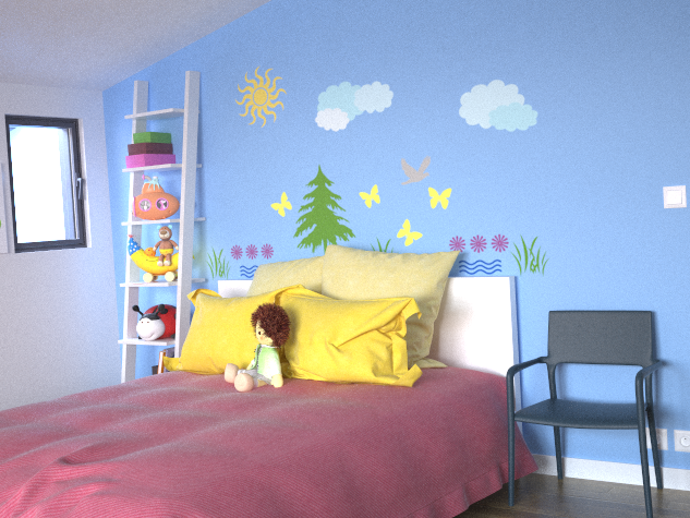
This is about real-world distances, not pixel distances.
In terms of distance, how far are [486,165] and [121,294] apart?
2278 mm

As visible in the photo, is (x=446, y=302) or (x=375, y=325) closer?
(x=375, y=325)

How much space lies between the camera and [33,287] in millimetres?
4810

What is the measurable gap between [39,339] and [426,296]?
2118mm

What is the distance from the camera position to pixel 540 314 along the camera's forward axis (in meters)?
3.91

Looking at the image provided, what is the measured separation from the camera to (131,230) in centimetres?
488

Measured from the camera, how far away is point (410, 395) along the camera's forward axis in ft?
11.3

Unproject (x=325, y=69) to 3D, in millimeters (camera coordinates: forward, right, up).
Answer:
(4399, -90, 865)

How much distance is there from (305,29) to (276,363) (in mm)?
1672

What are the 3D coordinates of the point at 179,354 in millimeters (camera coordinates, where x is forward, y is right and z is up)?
(4639, -801, -464)

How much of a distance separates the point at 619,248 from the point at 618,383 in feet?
1.71

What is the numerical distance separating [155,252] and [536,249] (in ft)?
6.30

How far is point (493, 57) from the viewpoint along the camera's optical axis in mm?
3941

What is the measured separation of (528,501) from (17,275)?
2.69m

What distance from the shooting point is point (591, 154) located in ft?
12.3

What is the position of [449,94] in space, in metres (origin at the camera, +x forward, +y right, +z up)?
(4.06, 0.44, 0.69)

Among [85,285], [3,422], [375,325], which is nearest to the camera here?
[3,422]

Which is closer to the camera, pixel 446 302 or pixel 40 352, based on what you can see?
pixel 446 302

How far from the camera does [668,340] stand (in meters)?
3.64

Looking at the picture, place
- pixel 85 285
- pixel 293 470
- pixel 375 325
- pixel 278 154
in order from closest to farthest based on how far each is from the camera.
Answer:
pixel 293 470 < pixel 375 325 < pixel 278 154 < pixel 85 285

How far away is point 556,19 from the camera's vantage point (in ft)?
12.4

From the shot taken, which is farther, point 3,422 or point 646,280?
point 646,280

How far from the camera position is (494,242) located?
13.1ft
